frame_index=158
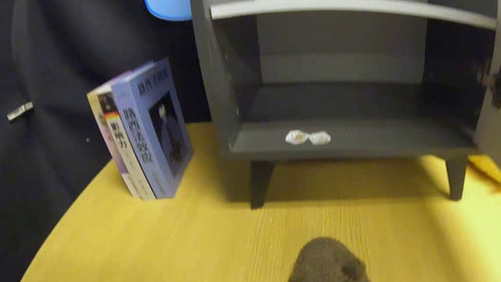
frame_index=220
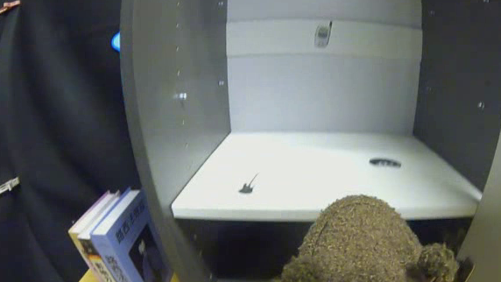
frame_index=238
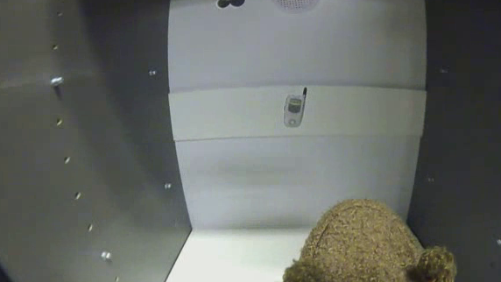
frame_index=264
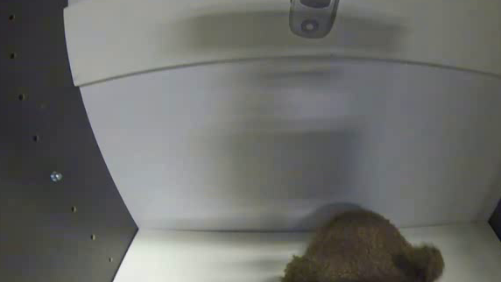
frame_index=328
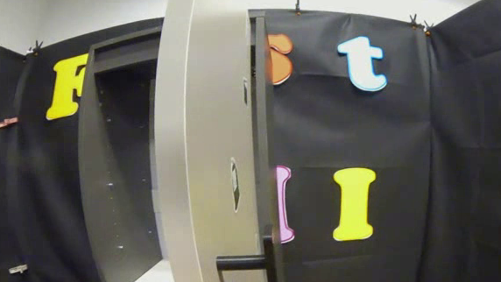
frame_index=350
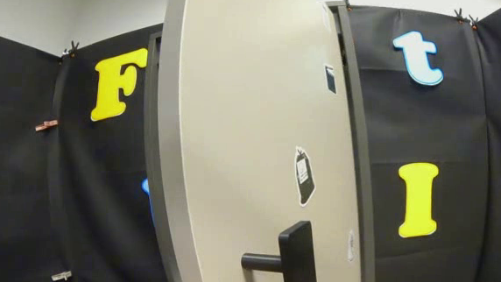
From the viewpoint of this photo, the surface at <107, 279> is 0.886m away.
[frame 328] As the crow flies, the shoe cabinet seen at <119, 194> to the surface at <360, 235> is 0.841m.
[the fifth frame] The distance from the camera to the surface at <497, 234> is 0.593m.
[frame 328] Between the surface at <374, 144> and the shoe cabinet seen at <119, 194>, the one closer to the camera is the shoe cabinet seen at <119, 194>.
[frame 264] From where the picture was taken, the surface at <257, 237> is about 0.229m away.
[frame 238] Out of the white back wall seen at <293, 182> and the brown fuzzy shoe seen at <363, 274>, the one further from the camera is the white back wall.
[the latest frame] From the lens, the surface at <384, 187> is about 0.892m away.
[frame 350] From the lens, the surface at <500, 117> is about 0.780m away.
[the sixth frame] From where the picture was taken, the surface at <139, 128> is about 0.940m away.
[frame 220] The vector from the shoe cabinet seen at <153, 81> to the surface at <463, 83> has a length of 0.362m.
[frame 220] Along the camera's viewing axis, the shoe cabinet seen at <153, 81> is 0.250m out.
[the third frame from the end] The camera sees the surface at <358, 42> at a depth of 0.145m.
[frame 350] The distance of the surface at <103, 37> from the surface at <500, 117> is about 1.642m.
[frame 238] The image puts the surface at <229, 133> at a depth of 0.384m.
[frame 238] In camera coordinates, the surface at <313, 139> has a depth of 0.372m.
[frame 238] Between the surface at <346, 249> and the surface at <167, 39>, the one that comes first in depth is the surface at <346, 249>.
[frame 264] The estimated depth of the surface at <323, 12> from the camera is 0.140m.
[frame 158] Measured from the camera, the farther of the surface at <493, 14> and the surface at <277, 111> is the surface at <277, 111>.
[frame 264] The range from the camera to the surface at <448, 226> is 0.202m.
